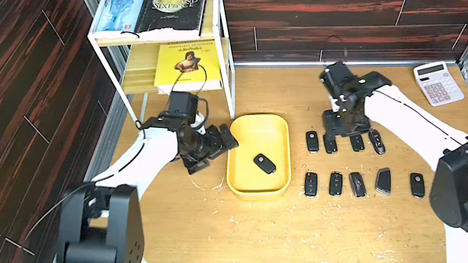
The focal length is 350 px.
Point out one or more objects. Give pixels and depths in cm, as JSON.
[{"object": "black VW car key", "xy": [264, 162], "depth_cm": 98.4}, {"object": "dark grey car key", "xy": [383, 176], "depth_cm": 96.0}, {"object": "blue book", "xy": [122, 11], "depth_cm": 87.0}, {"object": "silver-edged car key", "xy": [358, 188], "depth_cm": 93.1}, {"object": "black book", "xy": [168, 4], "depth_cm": 88.0}, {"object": "black three-button car key", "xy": [337, 179], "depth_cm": 95.1}]
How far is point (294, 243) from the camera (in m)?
0.860
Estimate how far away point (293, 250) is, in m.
0.852
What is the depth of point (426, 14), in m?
1.096
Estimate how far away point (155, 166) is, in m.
0.582
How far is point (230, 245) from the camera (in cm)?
85.8
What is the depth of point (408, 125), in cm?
58.3
